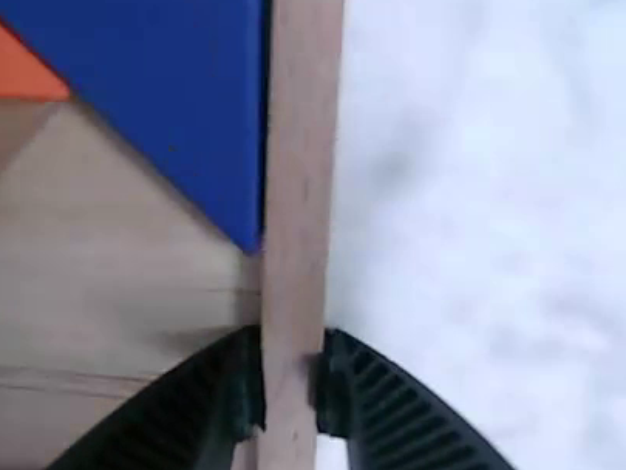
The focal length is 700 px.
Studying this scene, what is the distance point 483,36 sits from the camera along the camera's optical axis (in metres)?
0.089

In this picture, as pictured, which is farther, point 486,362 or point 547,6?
point 486,362

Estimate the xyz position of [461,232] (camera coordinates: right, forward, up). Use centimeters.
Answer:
(2.2, 10.1, 0.0)

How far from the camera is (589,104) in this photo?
0.093 meters

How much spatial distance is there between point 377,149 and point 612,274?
41 mm

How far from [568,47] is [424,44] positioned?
18 millimetres

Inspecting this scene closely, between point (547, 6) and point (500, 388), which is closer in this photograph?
point (547, 6)

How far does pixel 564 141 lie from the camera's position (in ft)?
0.312

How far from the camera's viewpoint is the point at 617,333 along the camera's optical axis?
0.109 metres

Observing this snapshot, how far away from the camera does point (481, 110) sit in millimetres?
93

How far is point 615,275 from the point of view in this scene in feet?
0.342

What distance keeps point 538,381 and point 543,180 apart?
1.39 inches

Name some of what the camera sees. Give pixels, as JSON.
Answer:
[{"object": "wooden tray", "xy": [302, 110]}]

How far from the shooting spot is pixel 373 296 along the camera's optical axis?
0.105 meters

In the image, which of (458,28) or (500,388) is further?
(500,388)

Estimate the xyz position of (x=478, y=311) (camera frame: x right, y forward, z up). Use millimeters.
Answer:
(26, 107, -12)

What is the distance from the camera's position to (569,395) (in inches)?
4.49

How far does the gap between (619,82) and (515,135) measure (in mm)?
14
